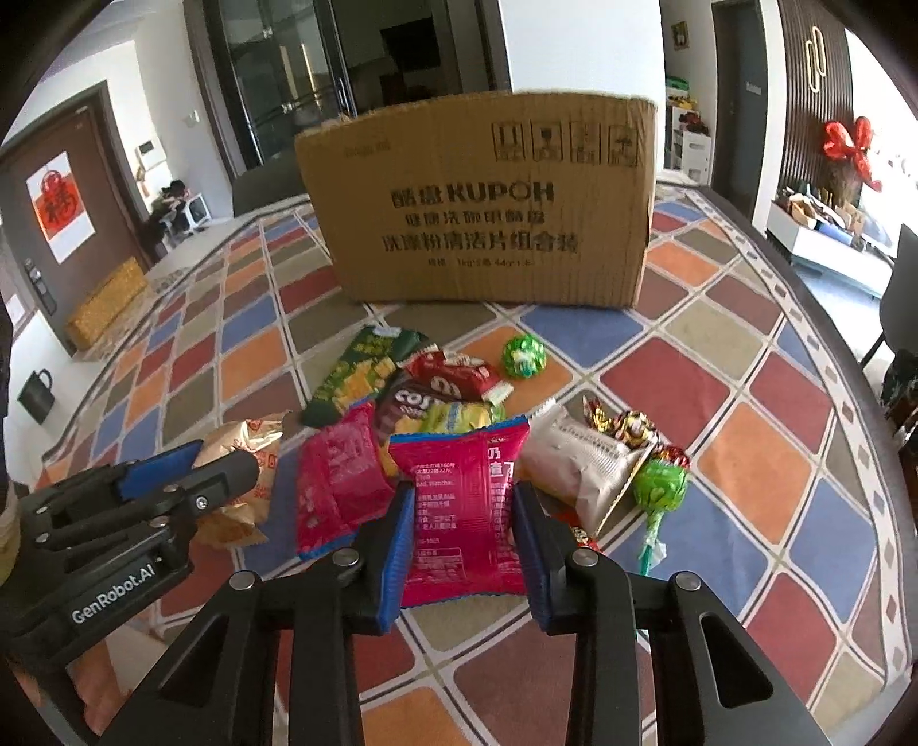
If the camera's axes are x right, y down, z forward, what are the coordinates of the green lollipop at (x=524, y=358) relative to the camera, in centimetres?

(3.3, -2.0, 19.1)

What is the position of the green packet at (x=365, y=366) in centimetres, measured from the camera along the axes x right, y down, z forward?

(-6.2, -1.8, 21.6)

